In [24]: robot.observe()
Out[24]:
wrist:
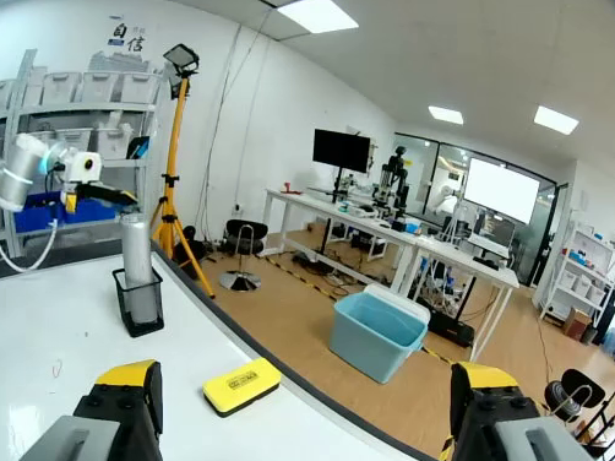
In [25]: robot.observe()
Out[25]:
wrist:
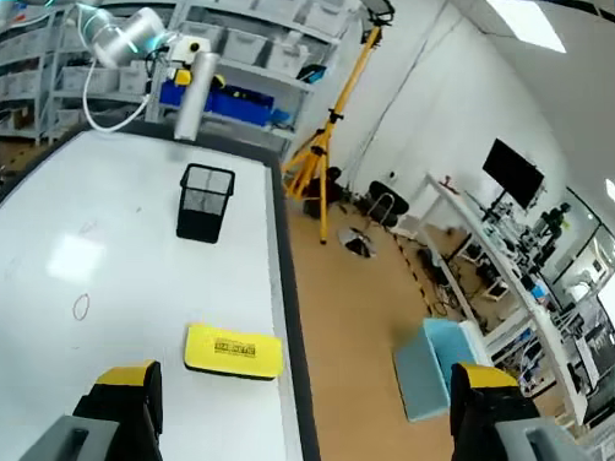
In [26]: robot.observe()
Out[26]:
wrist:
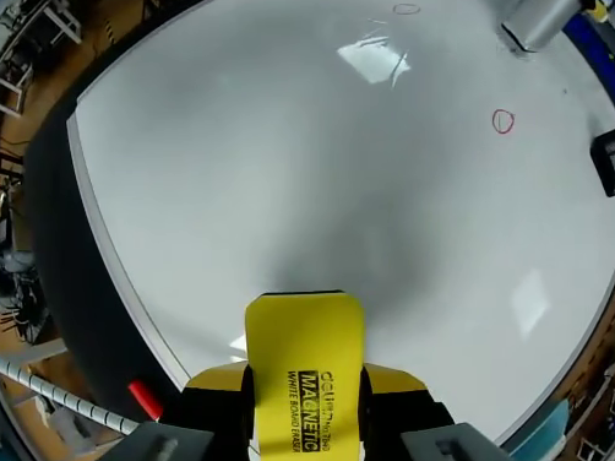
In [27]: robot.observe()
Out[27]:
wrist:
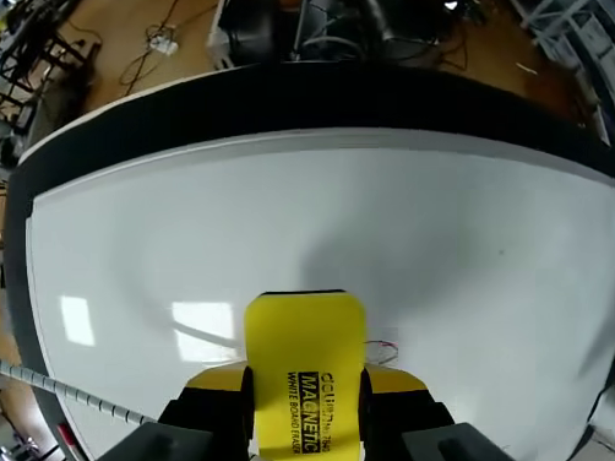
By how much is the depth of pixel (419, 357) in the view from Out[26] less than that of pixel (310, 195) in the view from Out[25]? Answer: 6.8 ft
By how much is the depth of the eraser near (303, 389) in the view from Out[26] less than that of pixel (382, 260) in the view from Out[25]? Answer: 6.6 ft
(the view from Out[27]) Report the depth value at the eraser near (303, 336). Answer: 0.3 ft
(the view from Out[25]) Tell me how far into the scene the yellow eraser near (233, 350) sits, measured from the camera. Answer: 0.8 ft
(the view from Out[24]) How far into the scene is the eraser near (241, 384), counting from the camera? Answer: 1.0 ft
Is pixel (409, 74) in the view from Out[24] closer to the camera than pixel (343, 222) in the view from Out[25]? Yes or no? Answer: no
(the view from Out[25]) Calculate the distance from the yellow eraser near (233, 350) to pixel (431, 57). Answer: 9.8 ft
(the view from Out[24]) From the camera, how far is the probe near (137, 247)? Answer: 1.1 ft
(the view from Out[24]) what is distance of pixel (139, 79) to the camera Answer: 4.3 ft
